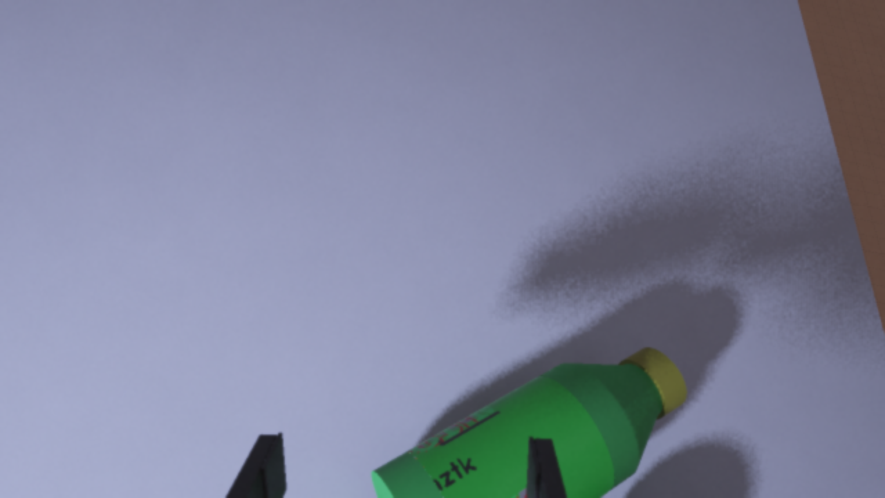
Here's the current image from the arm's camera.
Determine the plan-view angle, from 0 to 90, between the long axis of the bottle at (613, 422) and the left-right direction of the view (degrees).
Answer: 30
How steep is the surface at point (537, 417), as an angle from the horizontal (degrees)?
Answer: 25
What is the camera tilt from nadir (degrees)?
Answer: 31
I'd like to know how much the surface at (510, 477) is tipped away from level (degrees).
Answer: 5
